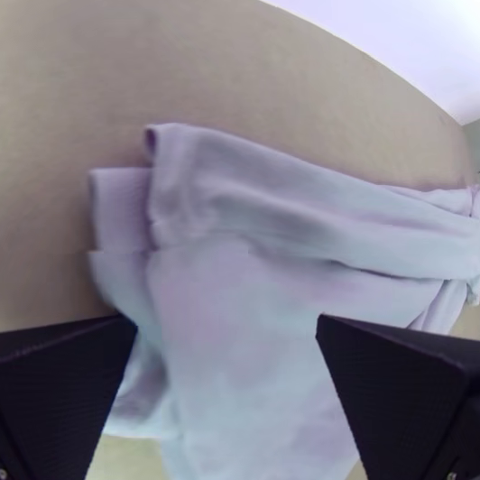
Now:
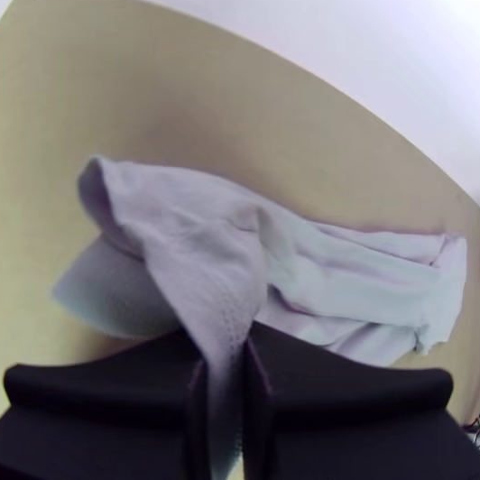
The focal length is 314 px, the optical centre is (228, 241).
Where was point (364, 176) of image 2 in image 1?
[307, 111]
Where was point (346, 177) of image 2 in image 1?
[272, 119]
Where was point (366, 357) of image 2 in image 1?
hidden
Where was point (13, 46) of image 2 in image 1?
out of view
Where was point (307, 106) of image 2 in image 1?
[169, 16]
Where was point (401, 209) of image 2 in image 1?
[379, 152]
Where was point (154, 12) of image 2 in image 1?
out of view
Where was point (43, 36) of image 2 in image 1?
out of view
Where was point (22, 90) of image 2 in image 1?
out of view
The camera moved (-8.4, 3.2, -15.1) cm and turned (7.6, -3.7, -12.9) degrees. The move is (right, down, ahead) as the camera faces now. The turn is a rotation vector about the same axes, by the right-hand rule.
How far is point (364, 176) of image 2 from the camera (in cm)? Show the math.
Match in image 1: (307, 111)
Lens distortion: too large to triangulate
Estimated depth: about 35.7 cm
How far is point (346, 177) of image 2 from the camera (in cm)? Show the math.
Match in image 1: (272, 119)
Lens distortion: too large to triangulate
Estimated depth: about 33.5 cm
